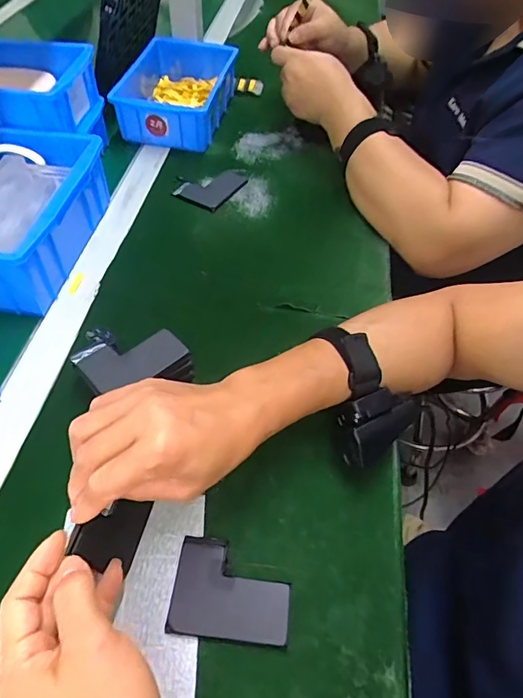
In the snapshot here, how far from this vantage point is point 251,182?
2.024ft

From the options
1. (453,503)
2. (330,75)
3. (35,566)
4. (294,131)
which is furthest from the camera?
(453,503)

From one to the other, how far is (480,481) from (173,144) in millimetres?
1066

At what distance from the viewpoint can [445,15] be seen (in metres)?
0.66

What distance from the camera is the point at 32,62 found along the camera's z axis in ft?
1.84

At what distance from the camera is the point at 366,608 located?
0.30 metres

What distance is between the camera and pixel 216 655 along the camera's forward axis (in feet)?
0.95

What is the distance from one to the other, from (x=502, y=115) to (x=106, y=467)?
1.744ft

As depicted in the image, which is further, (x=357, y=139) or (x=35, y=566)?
(x=357, y=139)

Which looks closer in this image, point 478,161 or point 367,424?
point 367,424

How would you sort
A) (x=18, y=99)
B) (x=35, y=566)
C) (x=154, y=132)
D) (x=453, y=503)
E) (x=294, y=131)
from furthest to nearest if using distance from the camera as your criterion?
(x=453, y=503) > (x=294, y=131) > (x=154, y=132) > (x=18, y=99) > (x=35, y=566)

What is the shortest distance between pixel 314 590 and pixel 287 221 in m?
0.40

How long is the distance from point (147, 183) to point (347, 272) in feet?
0.96

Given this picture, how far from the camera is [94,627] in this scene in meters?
0.23

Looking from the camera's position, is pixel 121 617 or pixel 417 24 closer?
pixel 121 617

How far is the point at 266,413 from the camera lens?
31.2cm

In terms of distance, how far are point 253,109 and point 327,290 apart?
47.8cm

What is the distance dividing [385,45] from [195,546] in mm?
792

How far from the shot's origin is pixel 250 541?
33.0 cm

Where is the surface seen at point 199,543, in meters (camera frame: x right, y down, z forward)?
(-0.043, 0.137, 0.326)

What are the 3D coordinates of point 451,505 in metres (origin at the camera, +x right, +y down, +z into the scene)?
(0.486, 0.402, 1.183)

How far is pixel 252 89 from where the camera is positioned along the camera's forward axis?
0.80 meters

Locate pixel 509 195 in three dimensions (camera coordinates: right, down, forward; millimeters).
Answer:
(253, -156, 470)
